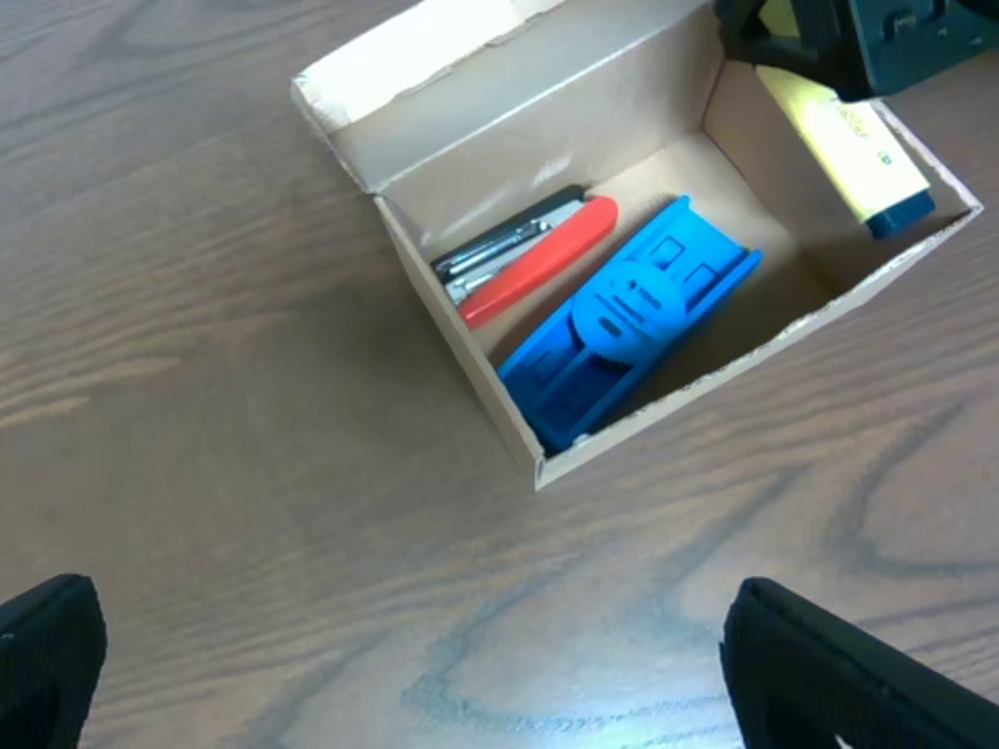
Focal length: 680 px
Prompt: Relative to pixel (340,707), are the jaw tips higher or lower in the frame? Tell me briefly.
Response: The jaw tips are higher in the frame.

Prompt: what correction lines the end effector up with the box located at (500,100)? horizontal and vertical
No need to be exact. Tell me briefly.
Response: The offset is 4 centimeters right and 5 centimeters up.

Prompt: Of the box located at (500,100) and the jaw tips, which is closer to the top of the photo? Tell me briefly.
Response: The box located at (500,100) is closer to the top edge than the jaw tips.

